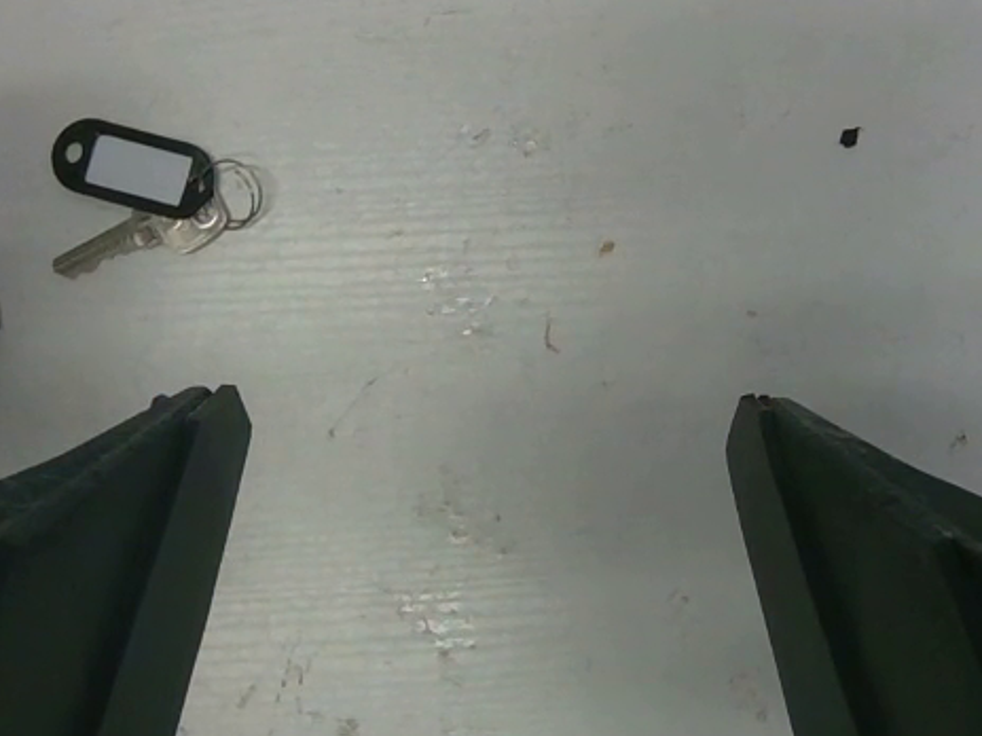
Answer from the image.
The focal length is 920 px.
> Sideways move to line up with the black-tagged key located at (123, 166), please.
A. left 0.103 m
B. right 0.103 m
A
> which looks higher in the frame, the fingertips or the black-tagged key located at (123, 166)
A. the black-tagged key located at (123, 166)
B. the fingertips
A
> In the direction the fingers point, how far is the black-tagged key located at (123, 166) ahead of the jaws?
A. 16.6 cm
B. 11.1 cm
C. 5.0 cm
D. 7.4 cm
B
